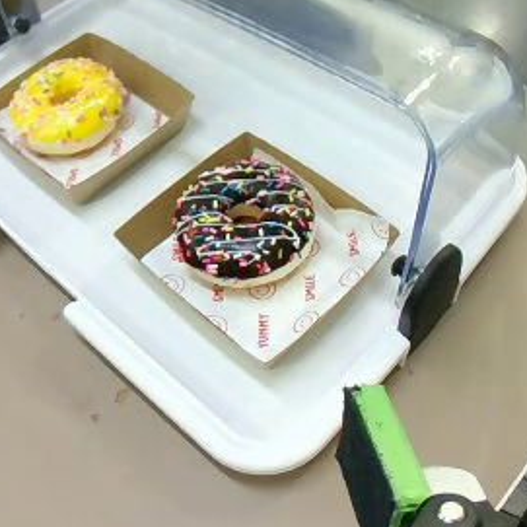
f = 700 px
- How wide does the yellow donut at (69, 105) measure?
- 0.09 m or so.
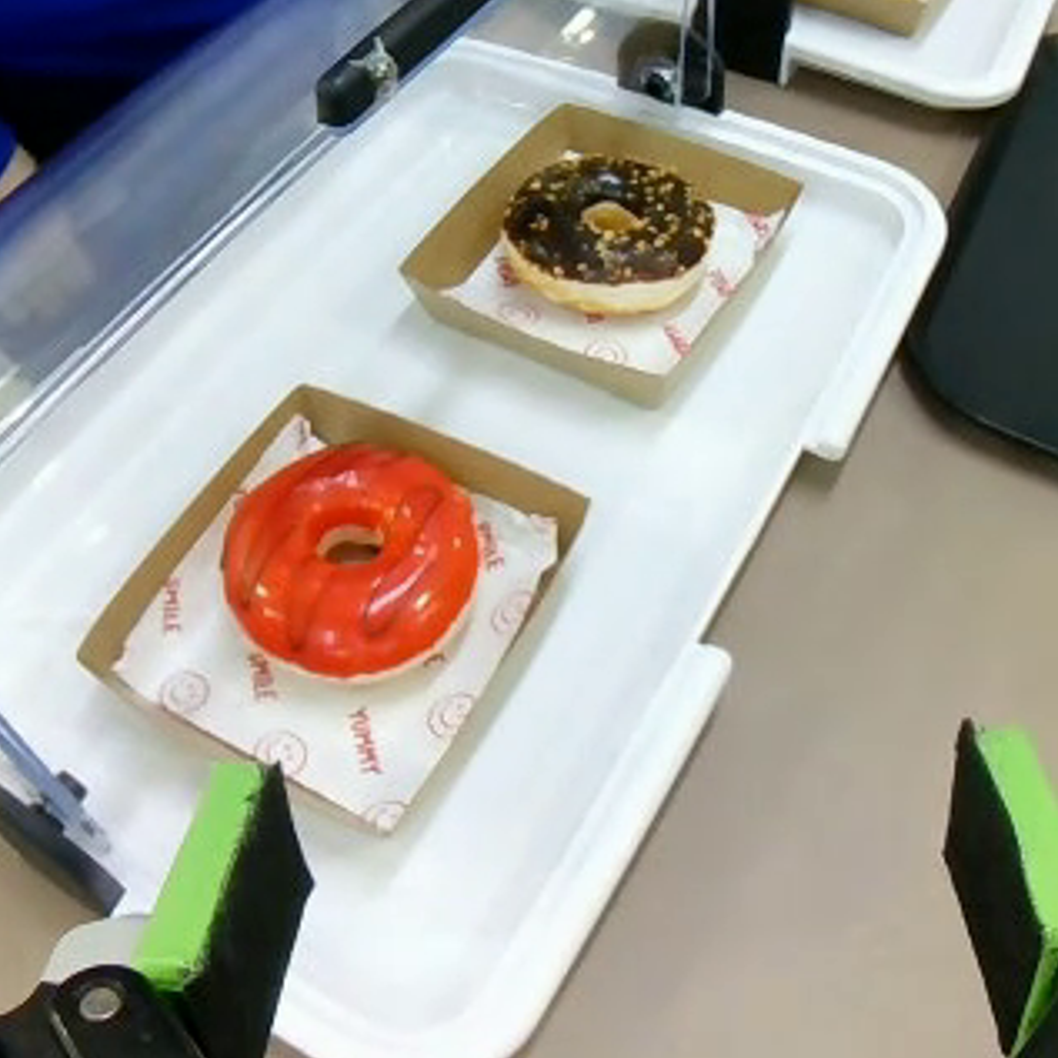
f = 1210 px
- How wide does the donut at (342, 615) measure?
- 0.09 m or so.
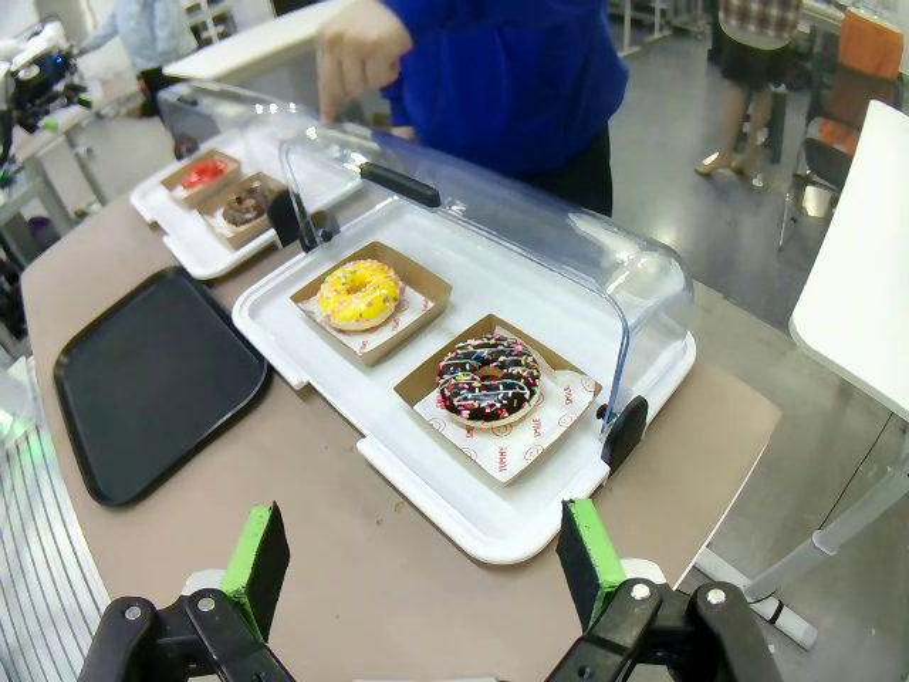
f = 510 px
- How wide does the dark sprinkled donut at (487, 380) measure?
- 0.09 m or so.
